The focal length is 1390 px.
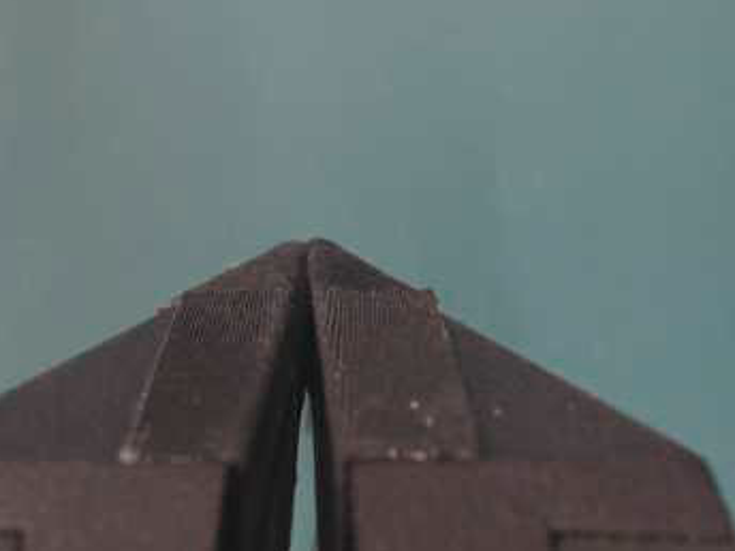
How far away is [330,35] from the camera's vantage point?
12.27 inches

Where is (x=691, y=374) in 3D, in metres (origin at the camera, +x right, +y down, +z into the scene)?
(0.066, 0.020, 0.287)

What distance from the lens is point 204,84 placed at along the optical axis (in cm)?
31.1

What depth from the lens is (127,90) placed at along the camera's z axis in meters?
0.31

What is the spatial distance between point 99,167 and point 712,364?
13.8cm

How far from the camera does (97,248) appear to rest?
0.30 metres

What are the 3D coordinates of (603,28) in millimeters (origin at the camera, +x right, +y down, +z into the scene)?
(52, -54, 308)

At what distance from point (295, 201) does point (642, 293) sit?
76 millimetres

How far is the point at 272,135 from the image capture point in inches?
12.07

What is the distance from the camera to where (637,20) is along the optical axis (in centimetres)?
30.8

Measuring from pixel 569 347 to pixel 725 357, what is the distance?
31mm

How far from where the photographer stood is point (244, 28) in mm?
313

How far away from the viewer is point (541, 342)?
0.29 m

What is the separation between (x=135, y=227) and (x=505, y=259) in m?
0.08

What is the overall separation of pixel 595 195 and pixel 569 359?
0.04 m

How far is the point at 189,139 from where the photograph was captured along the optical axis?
30.8cm

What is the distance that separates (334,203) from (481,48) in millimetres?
48

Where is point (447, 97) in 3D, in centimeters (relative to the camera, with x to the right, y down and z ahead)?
(1.8, -3.9, 30.6)
